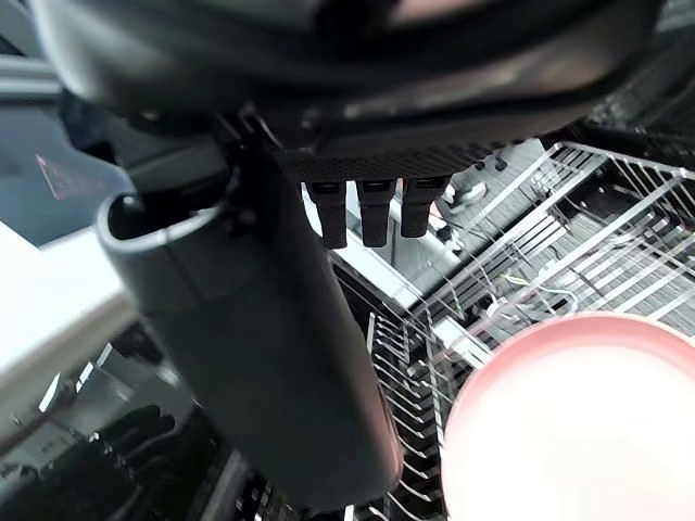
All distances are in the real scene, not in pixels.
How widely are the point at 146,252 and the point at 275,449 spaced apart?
4.6 cm

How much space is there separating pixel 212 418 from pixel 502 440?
266mm

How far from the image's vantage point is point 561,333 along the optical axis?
0.249 metres

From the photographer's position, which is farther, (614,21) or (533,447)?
(533,447)

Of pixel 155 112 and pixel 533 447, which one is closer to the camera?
pixel 155 112

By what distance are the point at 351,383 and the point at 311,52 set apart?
5.5cm

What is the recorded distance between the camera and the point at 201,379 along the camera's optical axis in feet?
0.182

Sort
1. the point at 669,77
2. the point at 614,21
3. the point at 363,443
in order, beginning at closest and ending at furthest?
1. the point at 614,21
2. the point at 363,443
3. the point at 669,77

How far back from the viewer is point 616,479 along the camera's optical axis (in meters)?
0.212

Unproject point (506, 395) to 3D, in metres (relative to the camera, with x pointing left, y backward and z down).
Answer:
(-0.126, -0.266, 0.104)

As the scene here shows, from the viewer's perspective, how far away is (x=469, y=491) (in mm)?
240

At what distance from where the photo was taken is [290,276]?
0.169 ft

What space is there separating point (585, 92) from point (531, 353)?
0.260 metres

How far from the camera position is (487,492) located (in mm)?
240

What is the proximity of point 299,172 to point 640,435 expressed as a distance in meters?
0.283

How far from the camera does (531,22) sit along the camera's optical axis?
3.7 cm

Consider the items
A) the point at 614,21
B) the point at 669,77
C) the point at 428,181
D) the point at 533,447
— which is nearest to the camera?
the point at 614,21

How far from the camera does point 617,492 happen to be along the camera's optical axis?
20.9 cm

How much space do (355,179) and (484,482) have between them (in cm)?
25.4

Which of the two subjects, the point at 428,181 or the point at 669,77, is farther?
the point at 669,77

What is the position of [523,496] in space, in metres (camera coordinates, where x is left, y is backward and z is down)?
(-0.123, -0.232, 0.163)

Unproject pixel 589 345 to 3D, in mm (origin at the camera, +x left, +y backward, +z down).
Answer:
(-181, -248, 59)

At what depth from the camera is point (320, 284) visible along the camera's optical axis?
57mm
